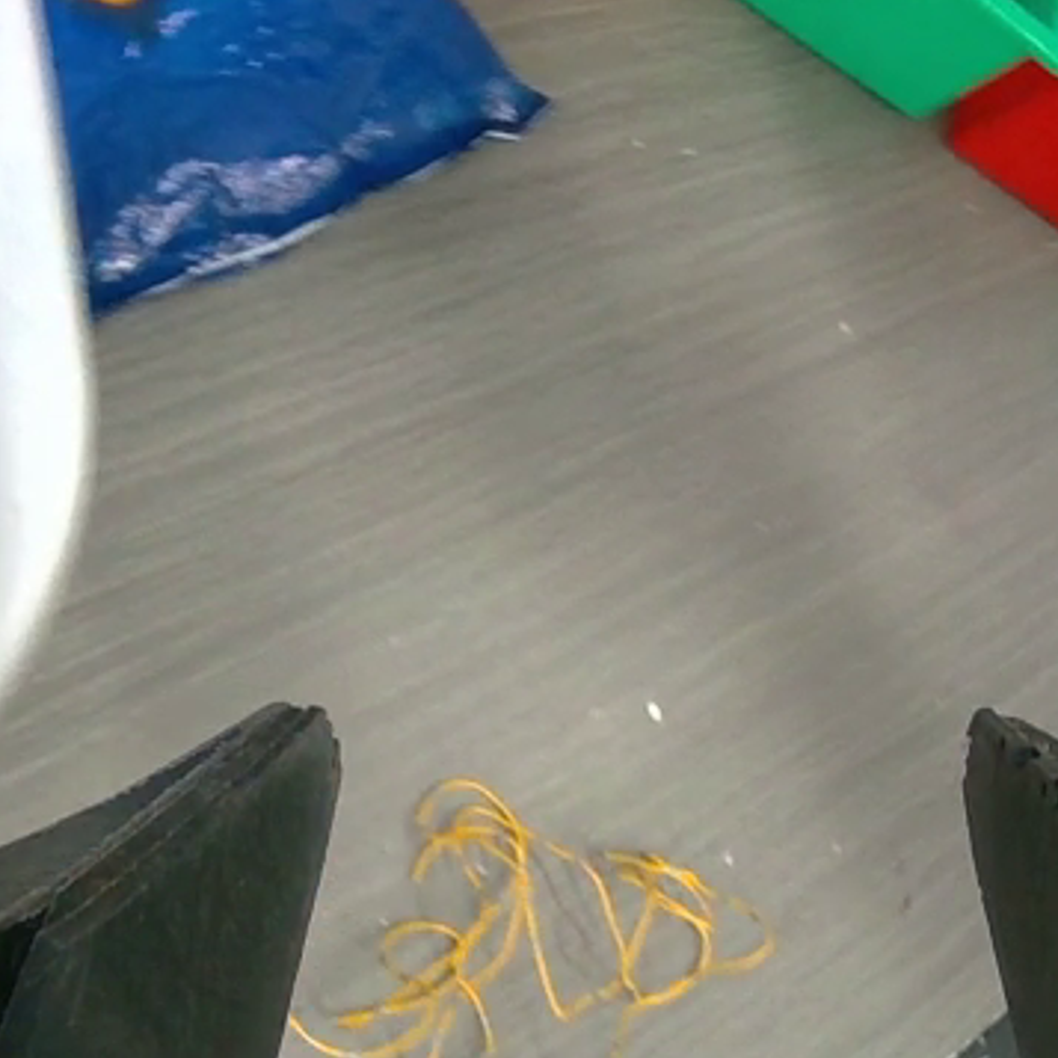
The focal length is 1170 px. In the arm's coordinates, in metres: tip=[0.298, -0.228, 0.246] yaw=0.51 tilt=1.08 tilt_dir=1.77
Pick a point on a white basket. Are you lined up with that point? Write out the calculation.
White basket: at (4, 250)
Spot straight below the gripper: (274, 726)
Gap right in the image ~ -0.076 m
Gap up in the image ~ 0.076 m
Image right, in the arm's axes = (cos(yaw), sin(yaw)) = (cos(0.51), sin(0.51)) = (0.873, 0.488)
Image up, in the arm's axes = (-sin(yaw), cos(yaw)) = (-0.488, 0.873)
Move = gap right * image right + gap up * image up = -0.076 * (0.873, 0.488) + 0.076 * (-0.488, 0.873) = (-0.103, 0.029) m
New position = tip + move = (0.298, -0.228) + (-0.103, 0.029) = (0.195, -0.199) m
Distance to move = sqrt((-0.103)**2 + 0.029**2) = 0.107 m
Lined up (within 0.02 m)? 0.107 >= 0.02, so no
